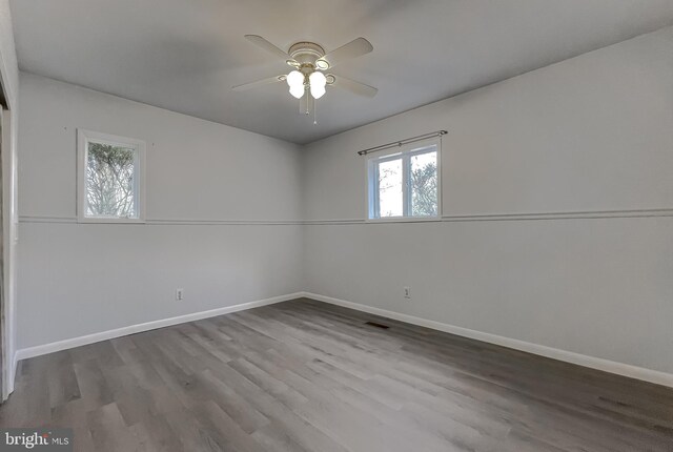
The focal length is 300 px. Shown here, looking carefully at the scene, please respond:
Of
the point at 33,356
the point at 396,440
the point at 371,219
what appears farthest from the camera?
the point at 371,219

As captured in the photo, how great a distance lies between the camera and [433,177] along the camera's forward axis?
353 centimetres

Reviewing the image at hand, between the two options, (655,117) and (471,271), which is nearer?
(655,117)

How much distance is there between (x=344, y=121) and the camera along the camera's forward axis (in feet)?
13.2

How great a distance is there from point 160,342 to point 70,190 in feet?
5.77

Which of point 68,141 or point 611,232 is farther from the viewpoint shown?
point 68,141

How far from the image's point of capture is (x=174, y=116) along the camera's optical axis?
144 inches

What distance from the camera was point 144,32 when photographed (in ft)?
7.09

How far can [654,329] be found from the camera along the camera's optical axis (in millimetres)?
2191

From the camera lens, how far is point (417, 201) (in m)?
3.70

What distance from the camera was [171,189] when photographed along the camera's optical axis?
3631 millimetres

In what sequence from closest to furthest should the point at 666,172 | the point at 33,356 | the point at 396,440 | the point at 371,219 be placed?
the point at 396,440, the point at 666,172, the point at 33,356, the point at 371,219

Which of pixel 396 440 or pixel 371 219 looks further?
pixel 371 219

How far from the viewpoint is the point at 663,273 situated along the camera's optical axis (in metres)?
2.17

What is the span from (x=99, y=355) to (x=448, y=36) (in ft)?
13.3

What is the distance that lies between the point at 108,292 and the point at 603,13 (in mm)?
4882

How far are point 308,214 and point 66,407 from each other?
12.1 ft

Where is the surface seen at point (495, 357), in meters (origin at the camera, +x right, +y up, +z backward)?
(1.42, -1.18, -2.64)

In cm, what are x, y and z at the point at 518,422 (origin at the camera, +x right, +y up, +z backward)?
(109, -117, -177)

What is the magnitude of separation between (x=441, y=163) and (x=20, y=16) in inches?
145

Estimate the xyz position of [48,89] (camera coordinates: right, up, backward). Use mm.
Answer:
(-2747, 1300, -2818)

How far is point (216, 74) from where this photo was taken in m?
2.75

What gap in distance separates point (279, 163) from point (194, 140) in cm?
136
